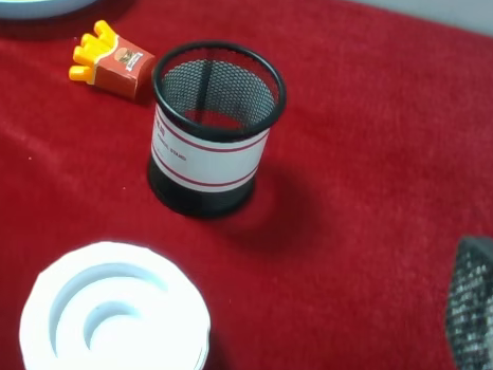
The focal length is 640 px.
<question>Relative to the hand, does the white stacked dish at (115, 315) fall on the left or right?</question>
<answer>Left.</answer>
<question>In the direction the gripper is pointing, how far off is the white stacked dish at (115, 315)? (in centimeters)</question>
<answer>Approx. 20.7 centimeters.</answer>
